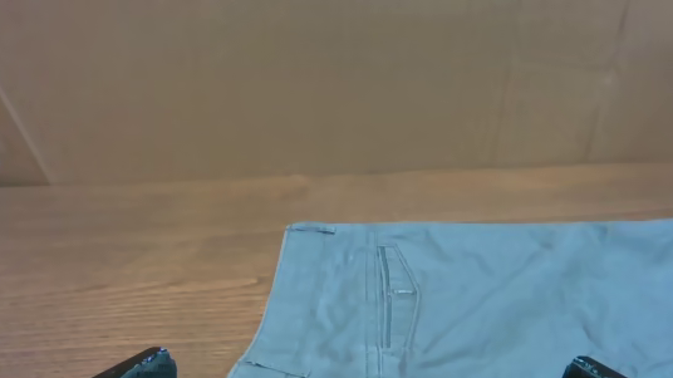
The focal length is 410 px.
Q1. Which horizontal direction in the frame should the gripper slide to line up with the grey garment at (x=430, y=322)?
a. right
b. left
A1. a

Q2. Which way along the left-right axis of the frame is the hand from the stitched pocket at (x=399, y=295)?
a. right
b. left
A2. b

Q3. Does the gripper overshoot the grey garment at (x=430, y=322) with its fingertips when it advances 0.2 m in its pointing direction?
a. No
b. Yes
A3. b

